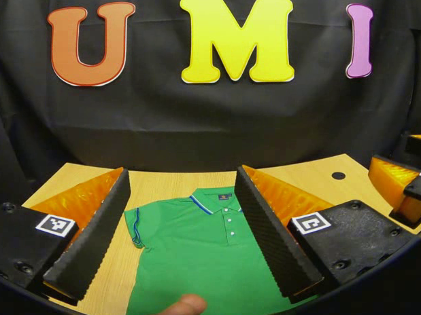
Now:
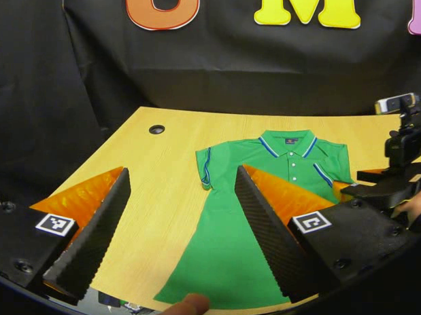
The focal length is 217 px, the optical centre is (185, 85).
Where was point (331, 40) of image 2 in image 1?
[263, 95]
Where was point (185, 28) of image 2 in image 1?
[109, 86]
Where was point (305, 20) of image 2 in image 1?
[235, 76]
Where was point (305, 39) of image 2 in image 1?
[234, 96]
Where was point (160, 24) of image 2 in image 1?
[84, 80]
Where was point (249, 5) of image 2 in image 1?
[177, 62]
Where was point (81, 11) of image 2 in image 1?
[8, 56]
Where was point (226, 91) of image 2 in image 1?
[151, 151]
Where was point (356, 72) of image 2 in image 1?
[290, 124]
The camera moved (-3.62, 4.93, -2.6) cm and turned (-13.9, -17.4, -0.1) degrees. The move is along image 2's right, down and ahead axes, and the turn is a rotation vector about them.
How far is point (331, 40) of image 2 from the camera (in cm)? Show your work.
Same point in image 1: (263, 95)
Lens distortion: too large to triangulate
Depth by eye ≈ 54.4 cm
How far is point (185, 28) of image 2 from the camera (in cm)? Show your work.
Same point in image 1: (109, 86)
Lens distortion: too large to triangulate
Depth by eye ≈ 68.4 cm
